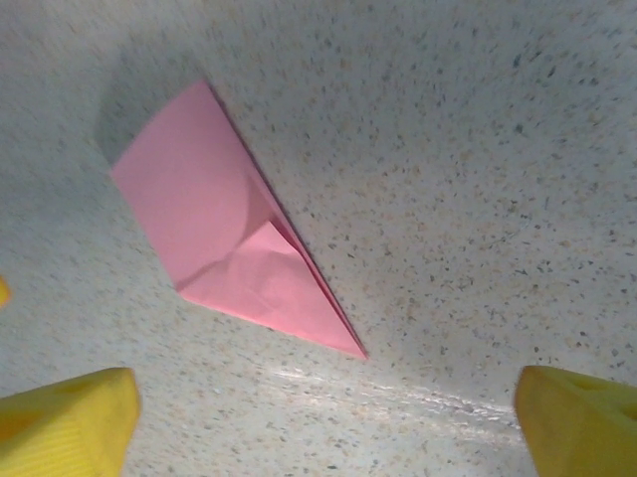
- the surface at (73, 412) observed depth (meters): 0.072
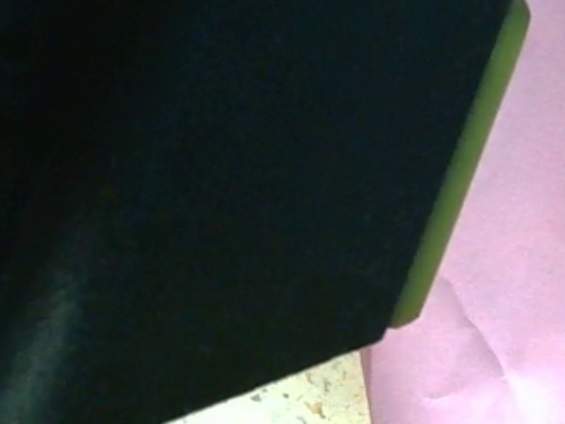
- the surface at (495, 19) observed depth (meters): 0.060
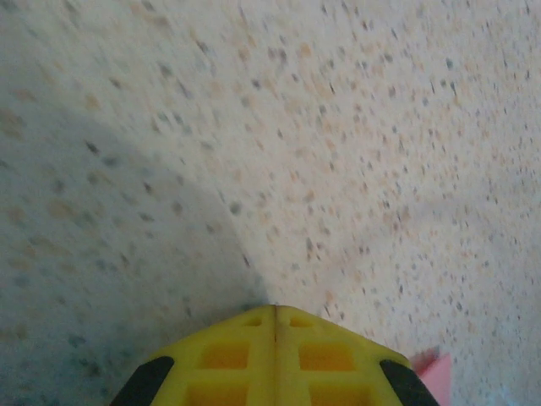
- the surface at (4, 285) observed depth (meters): 0.063
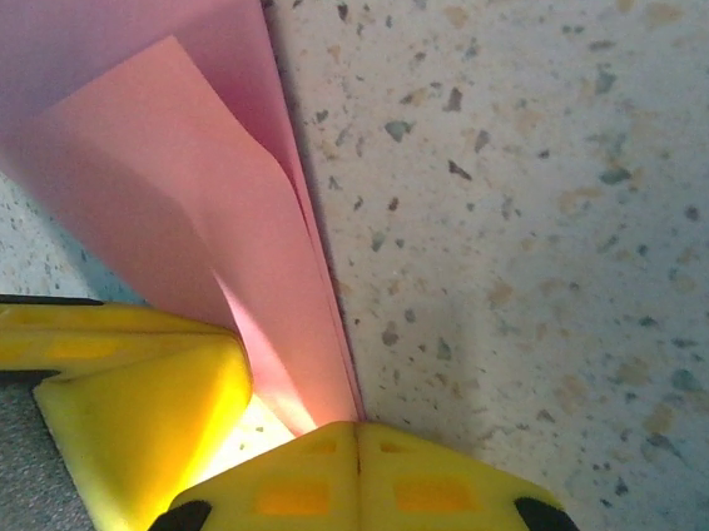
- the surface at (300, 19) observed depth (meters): 0.082
